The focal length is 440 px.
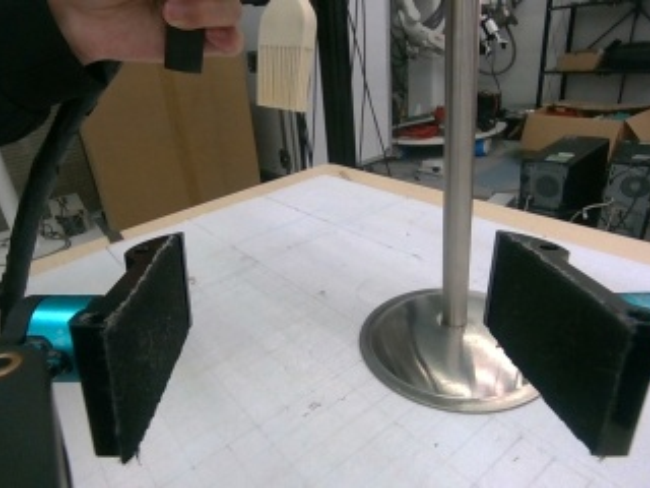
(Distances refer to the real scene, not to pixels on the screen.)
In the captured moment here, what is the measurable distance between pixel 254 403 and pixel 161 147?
1.943 meters

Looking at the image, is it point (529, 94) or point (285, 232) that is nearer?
point (285, 232)

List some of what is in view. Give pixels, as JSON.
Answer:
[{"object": "bristles", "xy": [287, 55]}]

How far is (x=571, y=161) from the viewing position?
1.633 m

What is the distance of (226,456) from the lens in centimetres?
27.7

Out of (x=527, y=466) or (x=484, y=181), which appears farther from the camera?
(x=484, y=181)

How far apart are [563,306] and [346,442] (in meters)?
0.232

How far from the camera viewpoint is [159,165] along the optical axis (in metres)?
2.049

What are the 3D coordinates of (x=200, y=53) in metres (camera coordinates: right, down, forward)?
(-0.076, -0.115, 0.262)

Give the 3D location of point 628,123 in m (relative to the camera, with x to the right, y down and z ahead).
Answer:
(1.513, -0.605, 2.312)

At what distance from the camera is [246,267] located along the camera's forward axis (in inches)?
19.83

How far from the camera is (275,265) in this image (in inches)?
19.71

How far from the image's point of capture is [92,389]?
6.4 centimetres

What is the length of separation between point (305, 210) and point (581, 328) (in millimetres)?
575

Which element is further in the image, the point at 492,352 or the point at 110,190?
the point at 110,190

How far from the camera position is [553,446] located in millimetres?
270

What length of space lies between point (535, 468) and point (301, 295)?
0.244 metres

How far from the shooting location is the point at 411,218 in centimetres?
58.0
